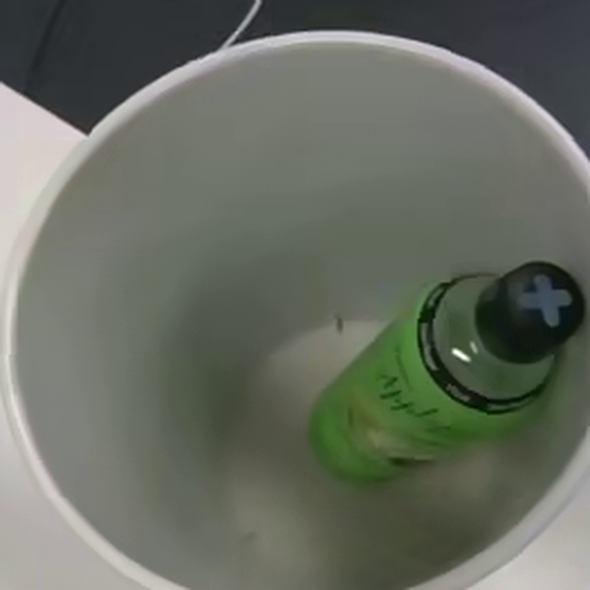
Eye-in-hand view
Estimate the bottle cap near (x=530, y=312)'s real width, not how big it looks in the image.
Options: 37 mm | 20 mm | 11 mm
37 mm

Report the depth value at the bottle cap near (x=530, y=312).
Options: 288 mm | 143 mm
288 mm

